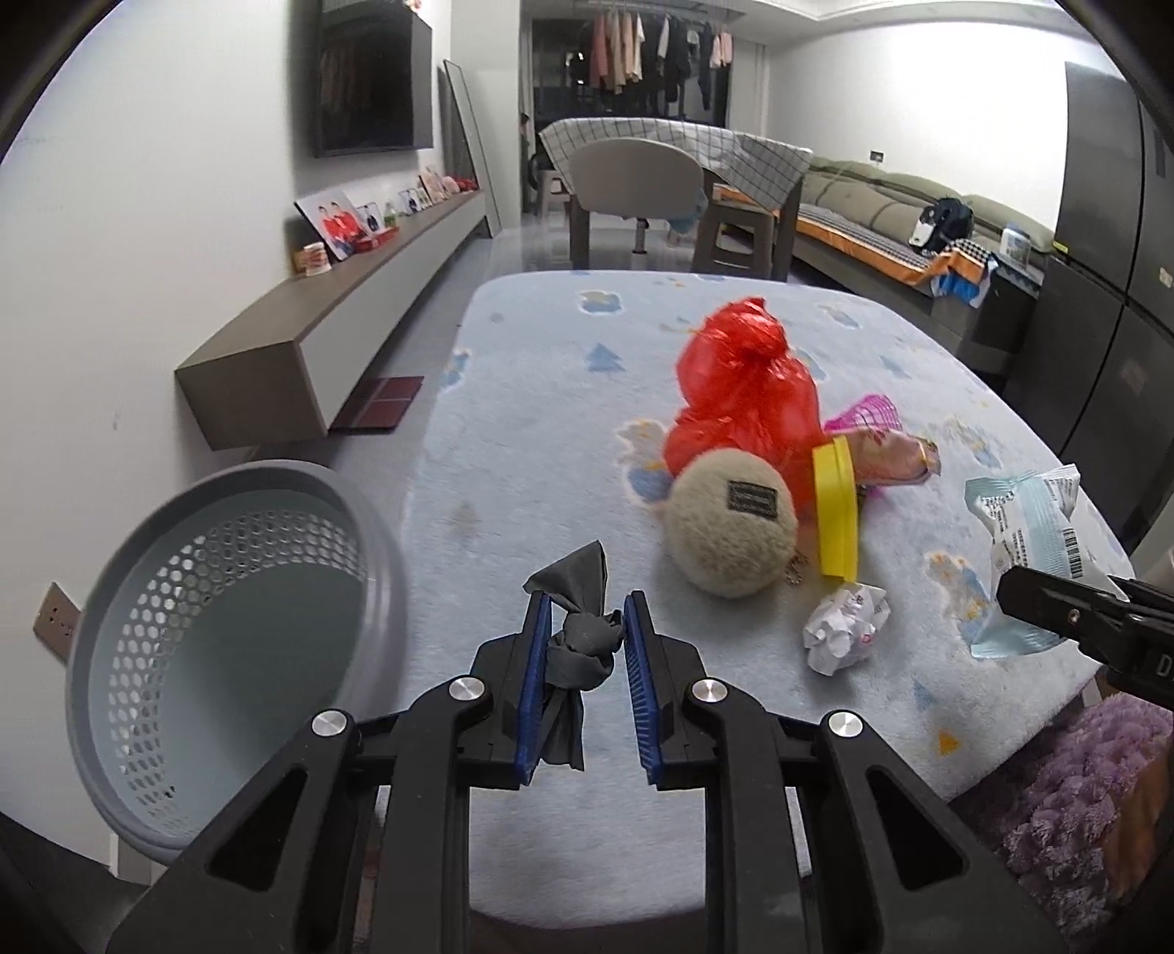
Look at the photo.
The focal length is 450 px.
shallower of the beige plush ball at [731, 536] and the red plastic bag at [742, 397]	beige plush ball
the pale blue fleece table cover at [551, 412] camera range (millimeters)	331
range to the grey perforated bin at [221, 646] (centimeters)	27.1
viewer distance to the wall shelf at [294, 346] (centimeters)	60.6
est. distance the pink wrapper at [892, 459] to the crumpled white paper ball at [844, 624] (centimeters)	10.0
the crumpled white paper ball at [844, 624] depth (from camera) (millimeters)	170
